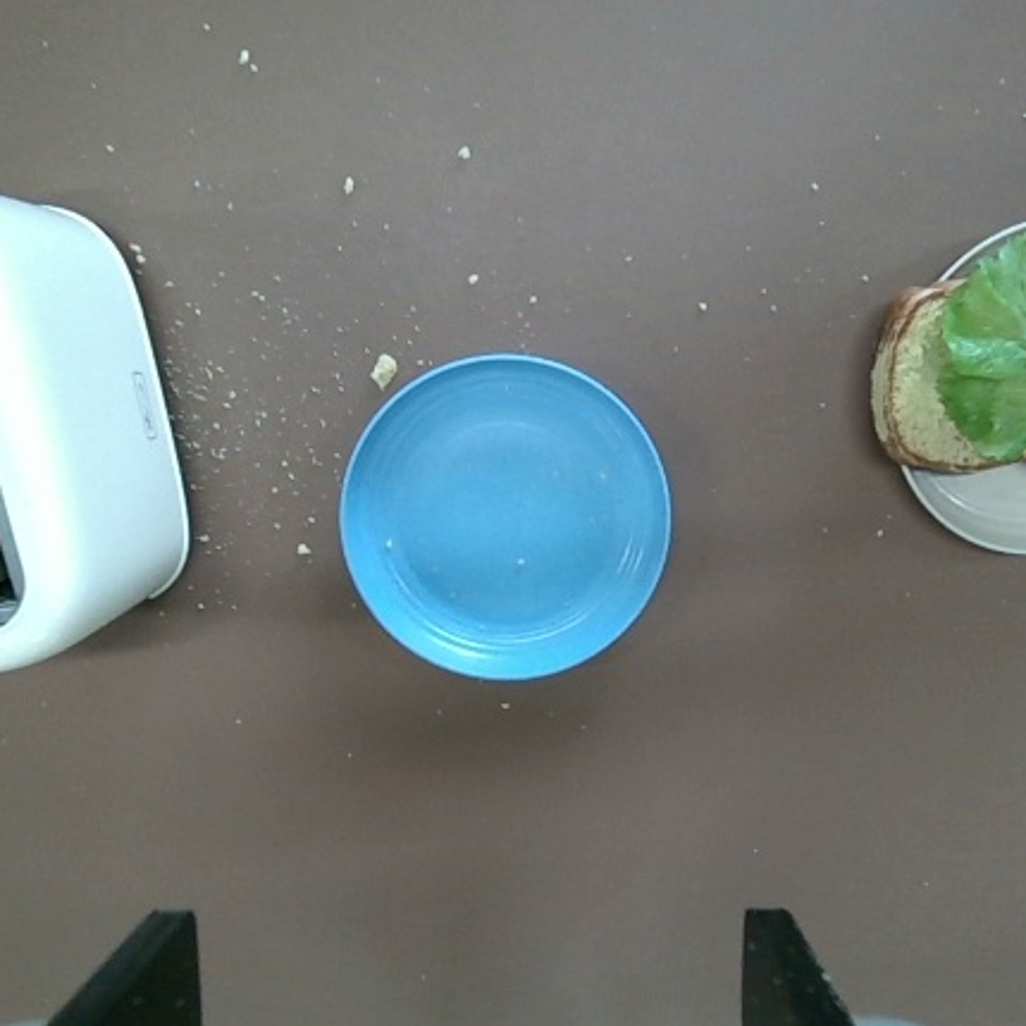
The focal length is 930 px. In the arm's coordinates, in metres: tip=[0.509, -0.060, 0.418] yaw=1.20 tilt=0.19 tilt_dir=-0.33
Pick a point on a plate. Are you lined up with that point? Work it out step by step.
Plate: pixel (507, 516)
Where the gripper would land: (509, 494)
Gap right in the image: about -0.001 m
Gap up in the image: about -0.013 m
Image right, in the arm's axes = (cos(yaw), sin(yaw)) = (cos(1.20), sin(1.20)) = (0.362, 0.932)
Image up, in the arm's axes = (-sin(yaw), cos(yaw)) = (-0.932, 0.362)
Move = gap right * image right + gap up * image up = -0.001 * (0.362, 0.932) + (-0.013) * (-0.932, 0.362) = (0.012, -0.006) m
Target = tip + move = (0.509, -0.060) + (0.012, -0.006) = (0.521, -0.066) m
Distance to move = sqrt(0.012^2 + (-0.006)^2) = 0.013 m
Lined up (within 0.02 m)? 0.013 < 0.02, so yes
